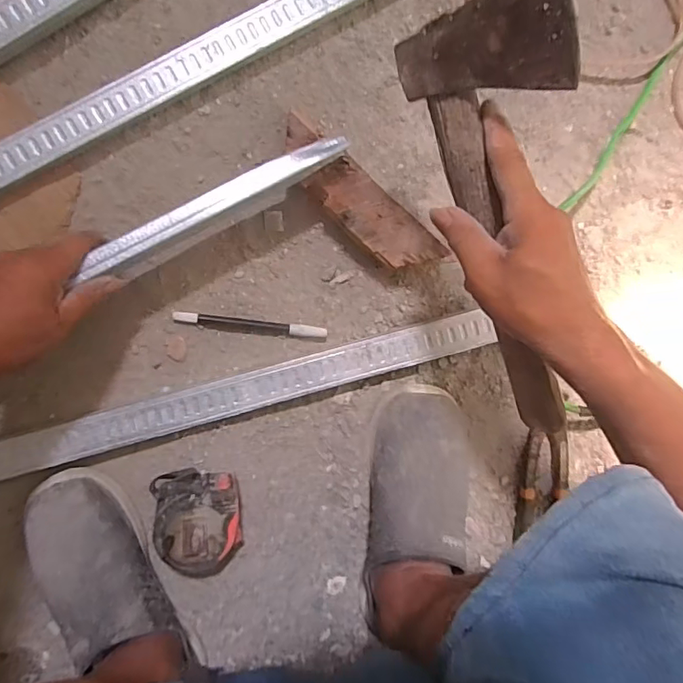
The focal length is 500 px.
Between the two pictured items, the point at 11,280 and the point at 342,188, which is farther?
the point at 342,188

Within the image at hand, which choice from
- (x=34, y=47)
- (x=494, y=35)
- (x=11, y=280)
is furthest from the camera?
(x=34, y=47)

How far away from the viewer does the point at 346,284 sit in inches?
19.30

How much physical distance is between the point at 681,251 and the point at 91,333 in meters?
0.613

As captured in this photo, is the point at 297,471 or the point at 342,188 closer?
the point at 342,188

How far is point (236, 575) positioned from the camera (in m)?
0.531

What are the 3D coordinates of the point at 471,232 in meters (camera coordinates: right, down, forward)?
(0.086, -0.076, 0.339)

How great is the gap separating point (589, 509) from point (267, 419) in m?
0.315

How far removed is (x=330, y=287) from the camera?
0.484 m

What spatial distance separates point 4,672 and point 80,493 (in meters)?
0.223

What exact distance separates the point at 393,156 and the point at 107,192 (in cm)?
27.3

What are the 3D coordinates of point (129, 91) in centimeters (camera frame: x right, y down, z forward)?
(-18.3, -21.6, 39.1)

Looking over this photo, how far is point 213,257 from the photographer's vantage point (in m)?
0.459

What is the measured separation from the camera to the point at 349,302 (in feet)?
1.620

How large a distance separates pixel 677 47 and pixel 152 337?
605mm

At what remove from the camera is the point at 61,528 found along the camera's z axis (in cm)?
44.0

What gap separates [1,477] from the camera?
0.439 meters

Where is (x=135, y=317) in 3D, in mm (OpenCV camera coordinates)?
(-197, -25, 461)

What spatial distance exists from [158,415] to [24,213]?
219 millimetres

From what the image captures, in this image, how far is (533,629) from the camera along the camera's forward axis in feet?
0.797

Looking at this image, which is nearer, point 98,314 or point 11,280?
point 11,280

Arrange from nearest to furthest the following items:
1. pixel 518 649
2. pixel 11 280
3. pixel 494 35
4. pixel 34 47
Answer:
1. pixel 518 649
2. pixel 494 35
3. pixel 11 280
4. pixel 34 47

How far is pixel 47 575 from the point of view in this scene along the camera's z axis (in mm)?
448
